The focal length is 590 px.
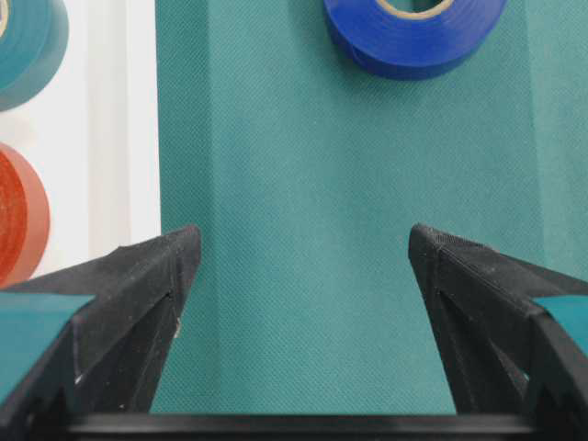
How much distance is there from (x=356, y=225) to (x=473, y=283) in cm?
12.3

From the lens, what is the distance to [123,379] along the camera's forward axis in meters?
0.13

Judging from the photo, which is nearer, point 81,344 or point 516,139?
point 81,344

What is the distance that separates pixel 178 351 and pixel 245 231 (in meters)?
0.05

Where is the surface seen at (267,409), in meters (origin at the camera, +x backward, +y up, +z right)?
(-0.227, -0.075, -0.006)

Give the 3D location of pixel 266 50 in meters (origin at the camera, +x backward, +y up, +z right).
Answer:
(-0.245, 0.069, -0.007)

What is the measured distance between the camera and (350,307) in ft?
0.76

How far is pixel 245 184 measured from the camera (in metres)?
0.24

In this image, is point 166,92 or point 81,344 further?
point 166,92

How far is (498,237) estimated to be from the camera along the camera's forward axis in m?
0.23

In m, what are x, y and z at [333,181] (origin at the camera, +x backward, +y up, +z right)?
(-0.237, 0.014, 0.020)

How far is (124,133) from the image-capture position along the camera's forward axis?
23.9 centimetres

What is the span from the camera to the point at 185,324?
232 mm

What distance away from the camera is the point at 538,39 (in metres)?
0.24

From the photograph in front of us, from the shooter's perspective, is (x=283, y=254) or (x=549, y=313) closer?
(x=549, y=313)

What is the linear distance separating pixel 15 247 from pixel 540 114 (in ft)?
0.69

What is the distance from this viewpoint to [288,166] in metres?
0.24

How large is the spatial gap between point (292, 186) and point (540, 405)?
0.16 meters

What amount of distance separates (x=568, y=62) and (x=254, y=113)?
5.11 inches

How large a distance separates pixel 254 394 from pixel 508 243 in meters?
0.12

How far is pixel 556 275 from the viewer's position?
0.11 metres
